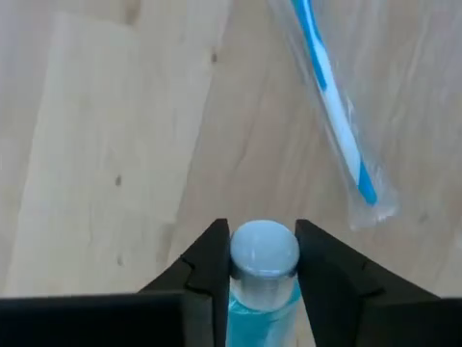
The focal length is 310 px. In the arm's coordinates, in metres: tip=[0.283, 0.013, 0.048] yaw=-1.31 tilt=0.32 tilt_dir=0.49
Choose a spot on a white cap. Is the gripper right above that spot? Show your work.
White cap: at (264, 241)
Spot straight below the gripper: (264, 230)
Gap right in the image ≈ 0.000 m
Gap up in the image ≈ 0.000 m
Image right, in the arm's axes = (cos(yaw), sin(yaw)) = (cos(-1.31), sin(-1.31)) = (0.258, -0.966)
Image up, in the arm's axes = (-sin(yaw), cos(yaw)) = (0.966, 0.258)
Move = gap right × image right + gap up × image up = 0.000 × (0.258, -0.966) + 0.000 × (0.966, 0.258) = (0.000, 0.000) m
Goal = tip + move = (0.283, 0.013) + (0.000, 0.000) = (0.283, 0.013) m
Length of the move = √(0.000² + 0.000²) = 0.000 m
Lined up (within 0.02 m)? 0.000 < 0.02, so yes
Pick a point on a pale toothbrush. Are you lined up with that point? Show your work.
Pale toothbrush: at (321, 66)
Spot straight below the gripper: (264, 230)
Gap right in the image ≈ 0.029 m
Gap up in the image ≈ 0.072 m
Image right, in the arm's axes = (cos(yaw), sin(yaw)) = (cos(-1.31), sin(-1.31)) = (0.258, -0.966)
Image up, in the arm's axes = (-sin(yaw), cos(yaw)) = (0.966, 0.258)
Move = gap right × image right + gap up × image up = 0.029 × (0.258, -0.966) + 0.072 × (0.966, 0.258) = (0.077, -0.009) m
Goal = tip + move = (0.283, 0.013) + (0.077, -0.009) = (0.360, 0.004) m
Length of the move = √(0.077² + (-0.009)²) = 0.078 m
Lined up (within 0.02 m)? 0.078 ≥ 0.02, so no
